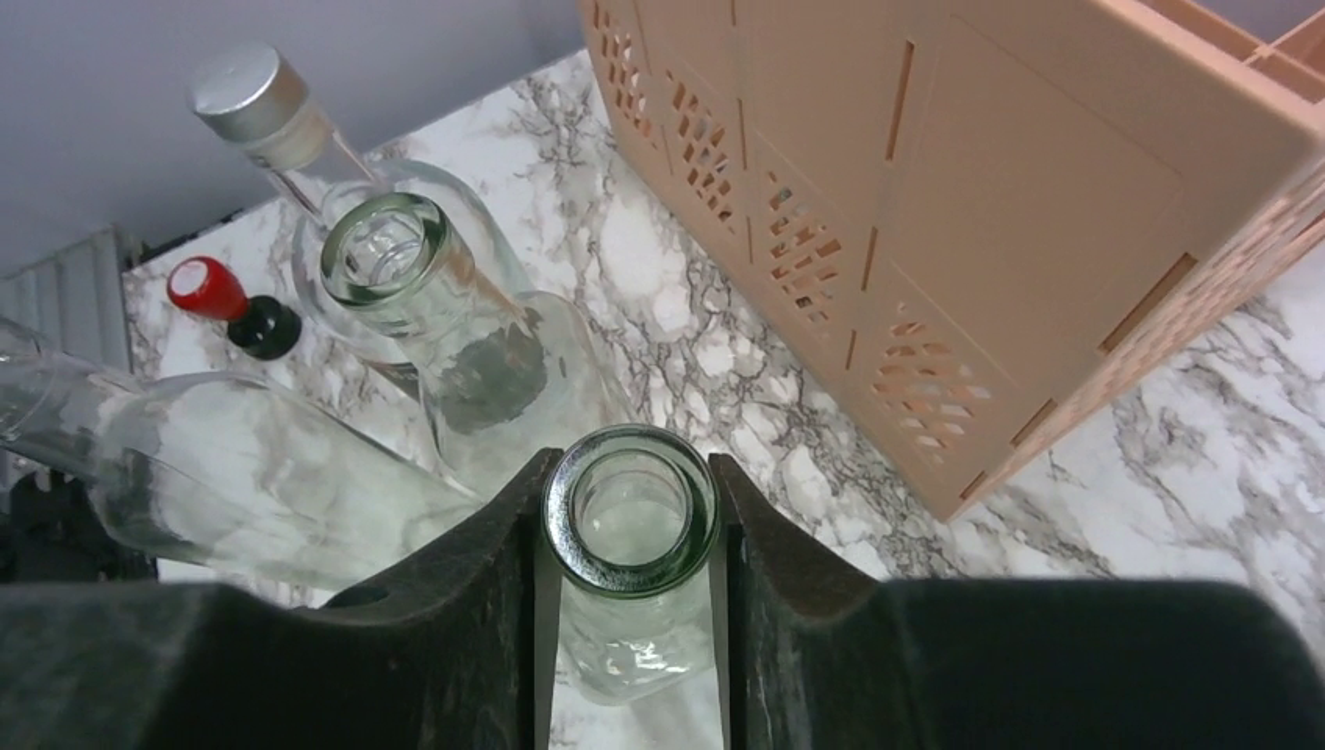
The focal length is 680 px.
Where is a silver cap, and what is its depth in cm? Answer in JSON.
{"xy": [246, 89], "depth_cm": 21.0}
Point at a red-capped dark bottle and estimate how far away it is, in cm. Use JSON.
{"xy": [205, 289], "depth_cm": 39.6}
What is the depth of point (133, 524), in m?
0.197
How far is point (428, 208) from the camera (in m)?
0.146
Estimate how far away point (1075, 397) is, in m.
0.193
